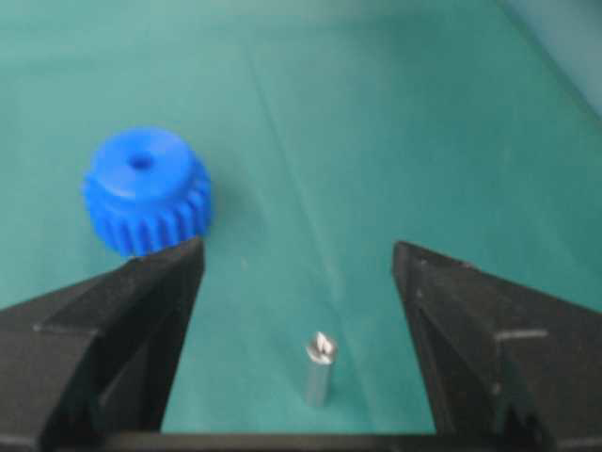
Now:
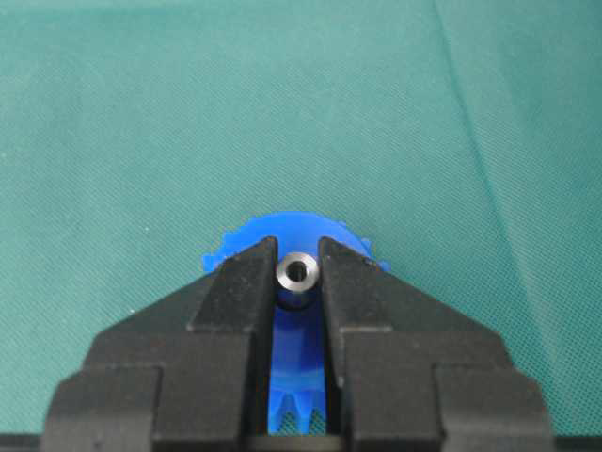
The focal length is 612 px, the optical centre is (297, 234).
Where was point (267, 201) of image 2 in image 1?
hidden
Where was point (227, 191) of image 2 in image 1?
hidden
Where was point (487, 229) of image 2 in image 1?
[274, 152]
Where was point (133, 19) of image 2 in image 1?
[48, 59]
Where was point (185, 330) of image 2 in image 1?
on the gripper
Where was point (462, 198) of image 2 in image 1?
[259, 138]
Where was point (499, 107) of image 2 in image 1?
[283, 91]
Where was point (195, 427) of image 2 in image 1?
on the gripper
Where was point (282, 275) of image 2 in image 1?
moved
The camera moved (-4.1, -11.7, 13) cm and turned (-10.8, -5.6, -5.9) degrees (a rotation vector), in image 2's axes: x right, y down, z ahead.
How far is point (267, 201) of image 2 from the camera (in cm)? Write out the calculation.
Match in image 1: hidden, so can't triangulate
Depth by eye ≈ 23.2 cm
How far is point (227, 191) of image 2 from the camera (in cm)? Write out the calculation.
Match in image 1: hidden, so can't triangulate
Depth by eye ≈ 23.4 cm
